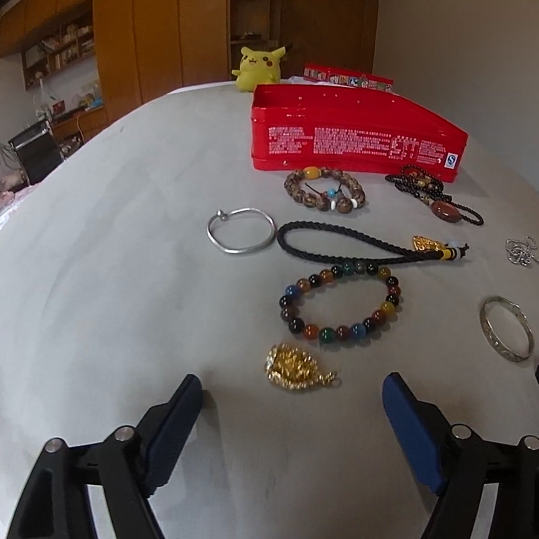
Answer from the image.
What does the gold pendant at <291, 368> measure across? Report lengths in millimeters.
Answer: 18 mm
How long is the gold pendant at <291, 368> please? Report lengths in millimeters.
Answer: 30 mm
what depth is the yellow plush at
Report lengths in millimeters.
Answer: 542 mm
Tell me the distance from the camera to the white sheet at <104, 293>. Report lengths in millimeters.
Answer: 146 mm
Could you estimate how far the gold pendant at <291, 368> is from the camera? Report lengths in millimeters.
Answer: 118 mm
